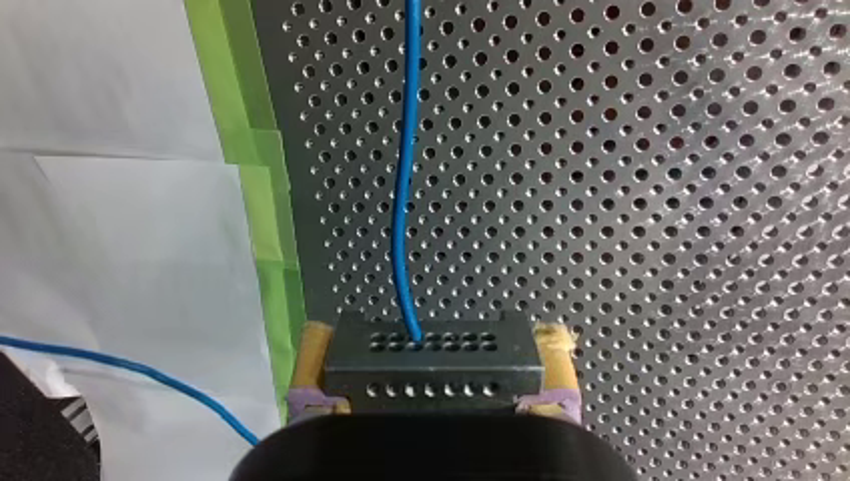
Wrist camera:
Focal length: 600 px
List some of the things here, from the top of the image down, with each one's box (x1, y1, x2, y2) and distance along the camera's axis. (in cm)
- white paper sheet: [0, 0, 223, 162]; 47.3 cm
- green tape: [184, 0, 305, 419]; 42.9 cm
- white paper sheet: [0, 152, 279, 481]; 54.4 cm

